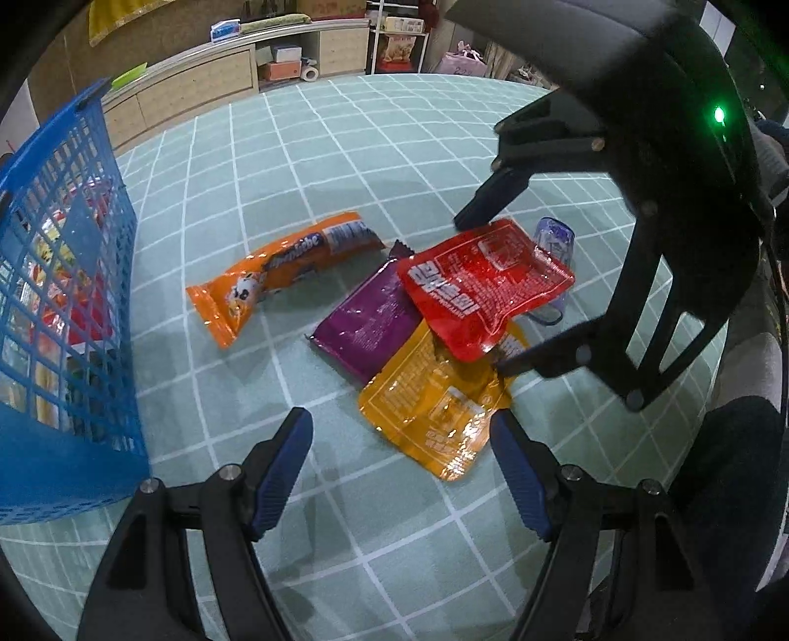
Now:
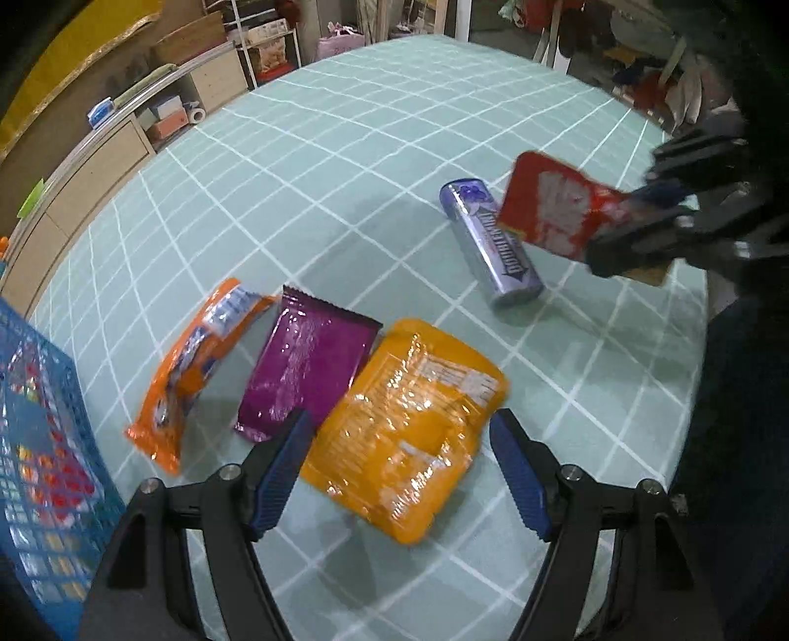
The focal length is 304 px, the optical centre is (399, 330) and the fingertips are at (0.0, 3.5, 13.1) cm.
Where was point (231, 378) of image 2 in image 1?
[310, 293]
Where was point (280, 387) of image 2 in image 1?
[373, 316]
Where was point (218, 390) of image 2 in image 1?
[293, 298]
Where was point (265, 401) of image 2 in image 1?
[352, 324]
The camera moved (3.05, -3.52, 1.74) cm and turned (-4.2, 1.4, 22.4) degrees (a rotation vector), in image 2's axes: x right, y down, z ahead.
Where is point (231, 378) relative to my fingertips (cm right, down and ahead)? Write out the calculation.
Same point in image 1: (310, 293)
Lens distortion: too large to triangulate
Depth by eye ≈ 13.0 cm
Right of the camera ≈ -8.2 cm
Down from the camera ≈ 2.3 cm
From the fingertips = (right, down, depth) − fingertips = (-8.2, 2.3, 13.0) − (0.0, 3.5, 13.1) = (-8.2, -1.2, -0.1) cm
Between the fingers? no
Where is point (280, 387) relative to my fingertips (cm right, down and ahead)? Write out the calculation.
Same point in image 1: (373, 316)
Lens distortion: small
Corrected for the turn = (373, 316) rotated by (4.2, -1.4, -22.4) degrees = (358, 307)
Parallax in y = 307 − 387 = -80 px
Pixels from centre = 307 − 330 = -23 px
Depth = (focal length × move down − pixels from centre × move ahead) ÷ parallax = (304 × (-3.52) − (-23) × 1.74) ÷ (-80) = (-1070.08 − (-40.02)) ÷ (-80) = -1030.06 ÷ (-80) = 12.9 cm
Right of the camera ≈ -5.4 cm
Down from the camera ≈ 2.6 cm
From the fingertips = (right, down, depth) − fingertips = (-5.4, 2.6, 12.9) − (0.0, 3.5, 13.1) = (-5.4, -0.9, -0.2) cm
Between the fingers? no
